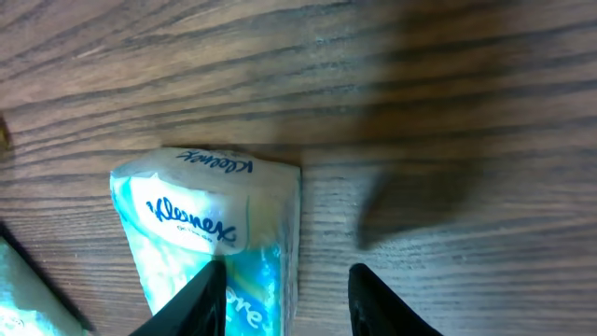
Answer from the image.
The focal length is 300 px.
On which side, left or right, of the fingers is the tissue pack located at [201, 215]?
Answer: left
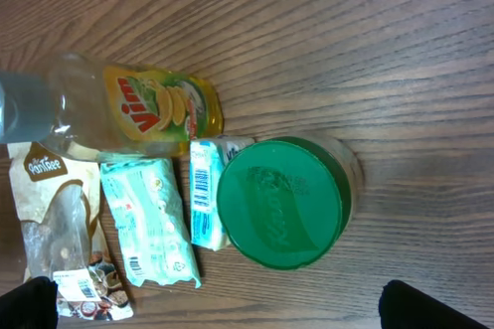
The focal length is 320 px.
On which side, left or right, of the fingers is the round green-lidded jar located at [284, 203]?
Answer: right
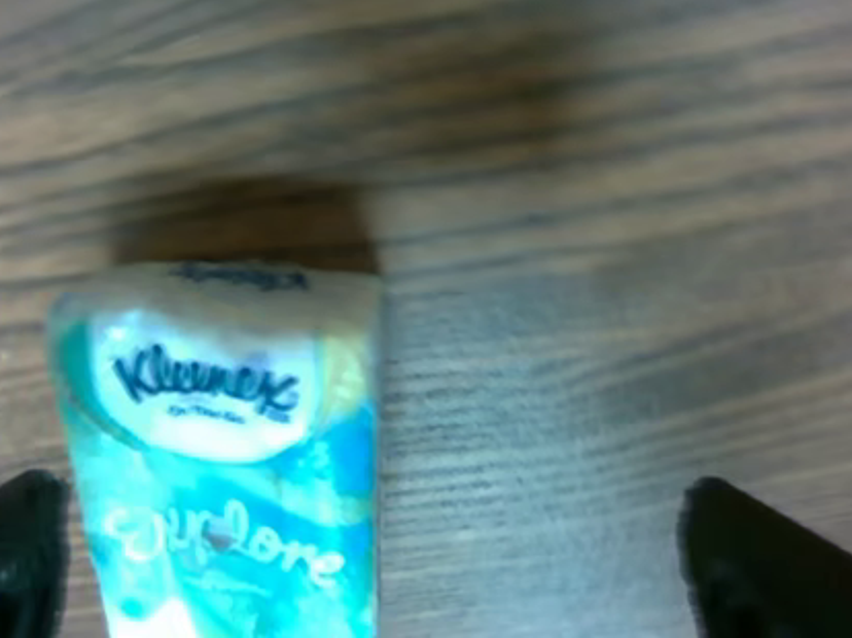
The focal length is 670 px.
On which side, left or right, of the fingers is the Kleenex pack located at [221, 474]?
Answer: left
